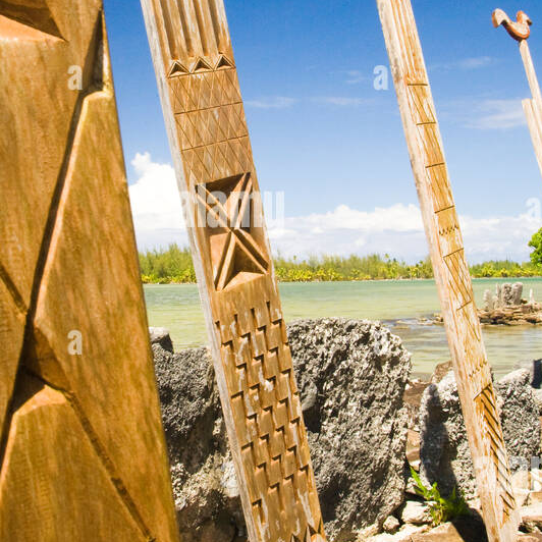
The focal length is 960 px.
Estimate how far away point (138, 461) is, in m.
0.821
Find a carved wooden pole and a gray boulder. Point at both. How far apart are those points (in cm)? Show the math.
Carved wooden pole: pixel (220, 215), depth ≈ 232.3 cm
Gray boulder: pixel (332, 423), depth ≈ 309.9 cm
Offset across the image ≈ 72.5 cm
Depth offset = 309.9 − 232.3 = 77.6 cm
Distance = √(offset across the image² + depth offset²) = √(72.5² + 77.6²) = 106.2 cm
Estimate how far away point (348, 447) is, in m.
3.103
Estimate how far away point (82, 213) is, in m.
0.804
